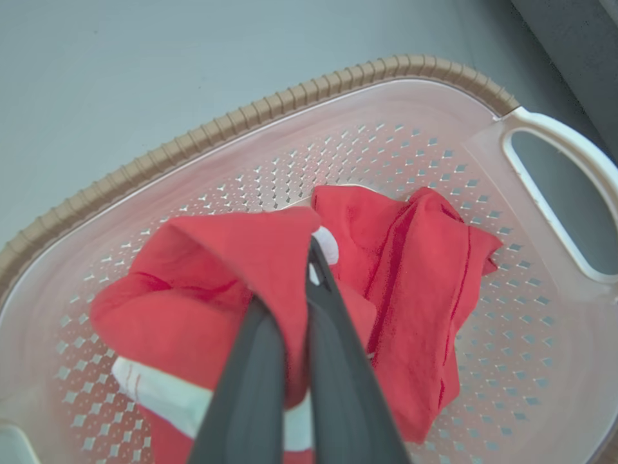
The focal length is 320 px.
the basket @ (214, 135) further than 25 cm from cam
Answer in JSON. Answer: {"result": false}
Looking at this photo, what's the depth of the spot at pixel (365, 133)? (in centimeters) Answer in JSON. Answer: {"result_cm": 20.5}
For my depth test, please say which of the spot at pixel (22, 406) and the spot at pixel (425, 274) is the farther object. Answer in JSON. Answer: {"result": "spot at pixel (425, 274)"}
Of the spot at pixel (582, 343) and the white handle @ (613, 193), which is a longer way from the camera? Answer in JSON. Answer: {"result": "spot at pixel (582, 343)"}
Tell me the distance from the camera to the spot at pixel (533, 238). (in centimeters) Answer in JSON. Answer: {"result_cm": 19.1}
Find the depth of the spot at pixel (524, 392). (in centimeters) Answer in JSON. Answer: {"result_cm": 19.3}
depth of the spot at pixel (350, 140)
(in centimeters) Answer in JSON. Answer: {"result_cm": 20.8}
